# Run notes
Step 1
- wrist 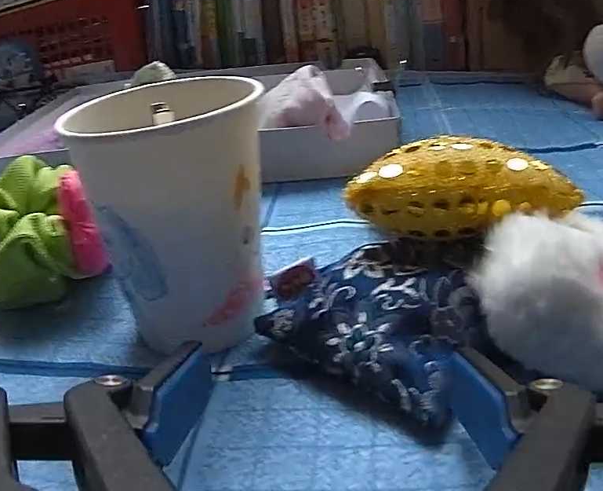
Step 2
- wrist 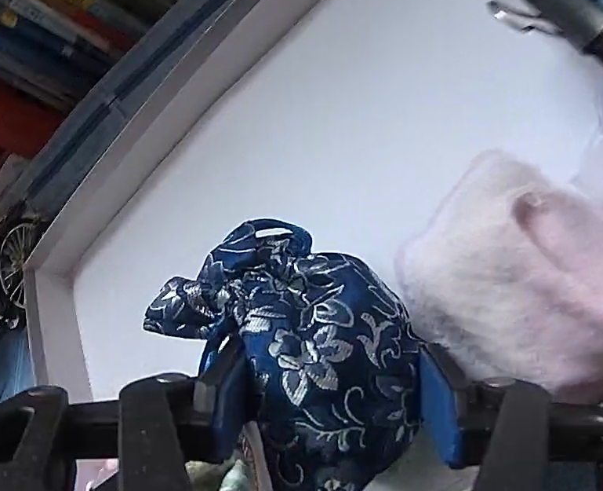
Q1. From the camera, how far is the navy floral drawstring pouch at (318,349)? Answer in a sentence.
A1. The depth at the navy floral drawstring pouch at (318,349) is 12.7 cm.

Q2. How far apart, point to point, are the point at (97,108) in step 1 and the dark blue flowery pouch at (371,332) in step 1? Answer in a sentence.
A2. The estimated distance from the dark blue flowery pouch at (371,332) in step 1 to the point at (97,108) in step 1 is 13.5 cm.

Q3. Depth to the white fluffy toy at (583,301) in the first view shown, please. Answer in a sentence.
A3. Seen from the camera, the white fluffy toy at (583,301) in the first view shown lies at a depth of 14.8 cm.

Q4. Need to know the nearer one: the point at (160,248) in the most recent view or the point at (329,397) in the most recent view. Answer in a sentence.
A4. Of the point at (160,248) in the most recent view and the point at (329,397) in the most recent view, the lower depth value goes to the point at (329,397) in the most recent view.

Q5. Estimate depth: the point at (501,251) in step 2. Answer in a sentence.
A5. The camera's distance to the point at (501,251) in step 2 comes out to 11.8 cm.

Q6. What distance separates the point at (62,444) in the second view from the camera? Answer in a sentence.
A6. The point at (62,444) in the second view sits 8.0 cm from the camera.

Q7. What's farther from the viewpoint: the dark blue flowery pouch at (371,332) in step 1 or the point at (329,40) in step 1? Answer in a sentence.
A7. Comparing how far the dark blue flowery pouch at (371,332) in step 1 and the point at (329,40) in step 1 are from the camera, the farther is the point at (329,40) in step 1.

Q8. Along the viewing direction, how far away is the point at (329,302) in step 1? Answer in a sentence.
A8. Measured from the camera, the point at (329,302) in step 1 is 19.4 cm away.

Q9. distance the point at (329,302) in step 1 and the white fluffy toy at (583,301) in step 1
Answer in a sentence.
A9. A string stretched from the point at (329,302) in step 1 to the white fluffy toy at (583,301) in step 1 would measure 8.2 cm.

